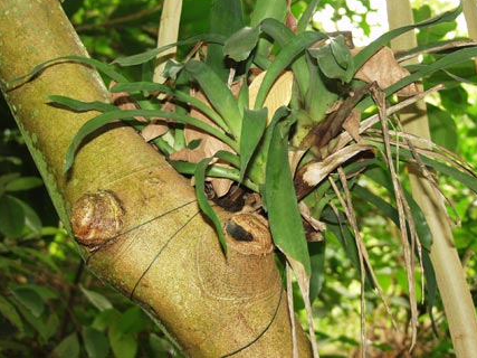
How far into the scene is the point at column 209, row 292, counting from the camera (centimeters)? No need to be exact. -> ~116 cm
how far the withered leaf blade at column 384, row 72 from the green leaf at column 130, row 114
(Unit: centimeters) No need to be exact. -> ~34 cm
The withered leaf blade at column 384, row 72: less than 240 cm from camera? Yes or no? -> Yes
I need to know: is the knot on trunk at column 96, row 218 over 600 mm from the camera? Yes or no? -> Yes
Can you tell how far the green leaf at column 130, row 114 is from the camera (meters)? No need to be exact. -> ~1.21 m
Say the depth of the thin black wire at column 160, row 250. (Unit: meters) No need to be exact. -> ~1.17 m
